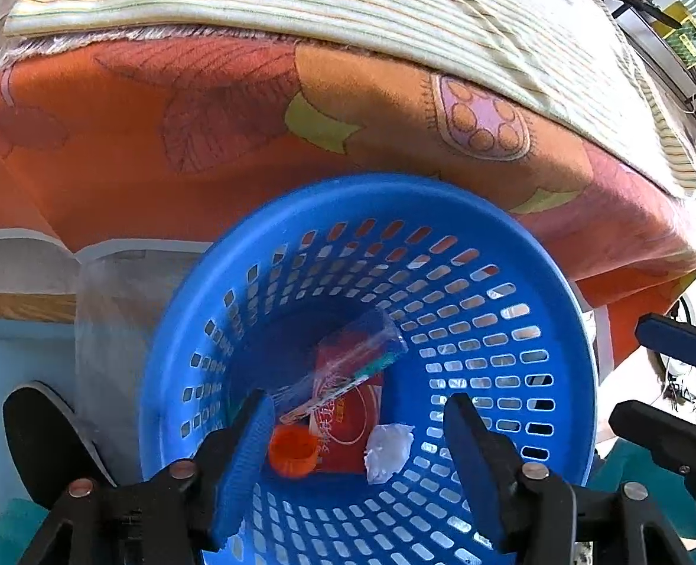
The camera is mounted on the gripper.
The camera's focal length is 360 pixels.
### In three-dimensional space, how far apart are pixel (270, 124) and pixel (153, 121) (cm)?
Roughly 5 centimeters.

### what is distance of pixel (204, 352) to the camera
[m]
Roughly 0.18 meters.

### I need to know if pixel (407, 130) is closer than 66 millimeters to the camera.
No.

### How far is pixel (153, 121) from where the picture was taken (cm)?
Roughly 12 centimeters.

